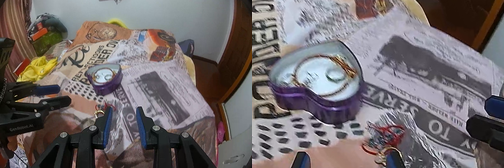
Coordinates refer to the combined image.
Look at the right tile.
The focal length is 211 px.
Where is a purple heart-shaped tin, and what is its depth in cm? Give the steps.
Position in the image: (319, 86)
Endpoints: (276, 100), (362, 73)
Apparent size = sqrt((362 - 276)**2 + (100 - 73)**2) = 90 px
Real size ~ 9.4 cm
Depth = focal length * real size / apparent size = 211 * 9.4 / 90 = 22.0 cm
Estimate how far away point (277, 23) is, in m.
0.297
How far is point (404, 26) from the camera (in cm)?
33.3
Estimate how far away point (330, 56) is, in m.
0.238
